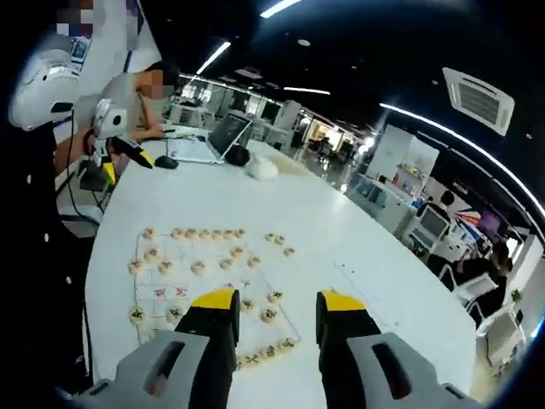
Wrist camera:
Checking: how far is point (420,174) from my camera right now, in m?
~2.81 m.
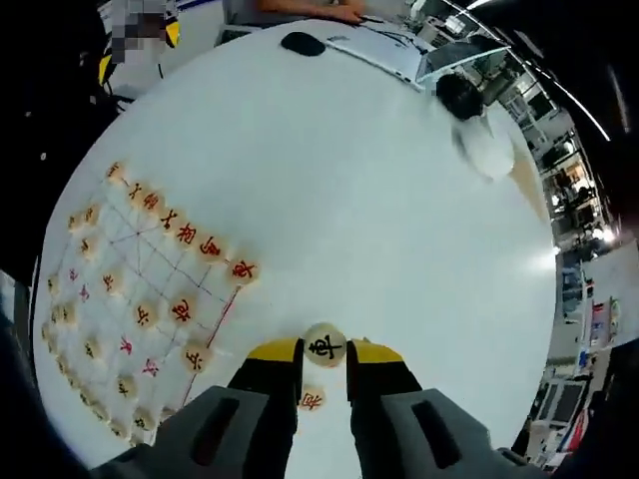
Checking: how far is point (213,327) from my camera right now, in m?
~0.15 m.
